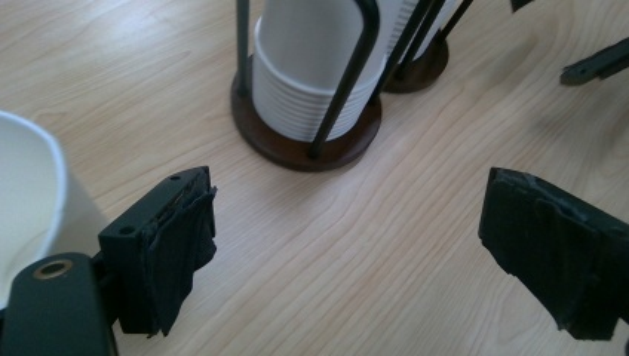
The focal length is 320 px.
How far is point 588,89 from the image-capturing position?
0.304 meters

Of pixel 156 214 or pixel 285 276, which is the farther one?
pixel 285 276

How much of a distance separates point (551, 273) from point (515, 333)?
0.510ft

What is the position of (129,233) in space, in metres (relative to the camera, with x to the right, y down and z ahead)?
(-0.036, 0.011, 0.063)

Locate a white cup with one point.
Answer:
(30, 195)

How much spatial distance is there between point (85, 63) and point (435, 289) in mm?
275

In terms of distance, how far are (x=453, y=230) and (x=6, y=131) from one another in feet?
0.748

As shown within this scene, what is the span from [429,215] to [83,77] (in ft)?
0.819

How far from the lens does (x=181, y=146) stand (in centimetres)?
20.6

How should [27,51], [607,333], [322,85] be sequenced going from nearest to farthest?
[607,333] < [322,85] < [27,51]

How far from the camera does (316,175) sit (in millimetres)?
214

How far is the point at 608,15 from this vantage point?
0.368m

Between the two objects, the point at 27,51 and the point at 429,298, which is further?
the point at 27,51

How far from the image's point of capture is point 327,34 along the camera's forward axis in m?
0.141

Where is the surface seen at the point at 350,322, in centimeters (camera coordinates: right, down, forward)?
(2.0, 8.0, 17.8)

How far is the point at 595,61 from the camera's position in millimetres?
208

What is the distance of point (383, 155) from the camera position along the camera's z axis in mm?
230

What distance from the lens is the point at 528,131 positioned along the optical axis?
0.266 m
